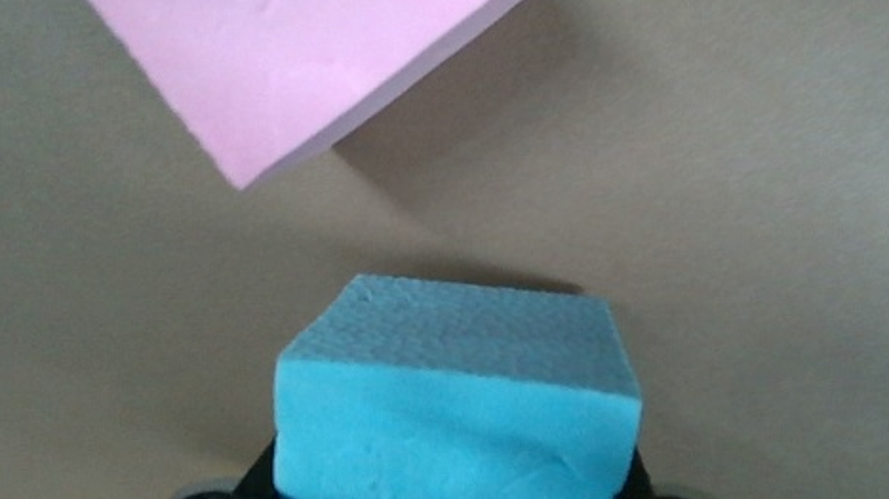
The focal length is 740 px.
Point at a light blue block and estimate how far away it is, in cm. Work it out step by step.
Location: (457, 418)
Opposite edges: (276, 455), (630, 458)
Span in pixels = sqrt((630 - 276)**2 + (458 - 455)**2) = 354 px
True span ~ 5.8 cm
Depth = focal length * true span / span in pixels = 740 * 5.8 / 354 = 12.1 cm
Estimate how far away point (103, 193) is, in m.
0.180
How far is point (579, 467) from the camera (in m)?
0.118
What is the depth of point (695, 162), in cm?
17.7
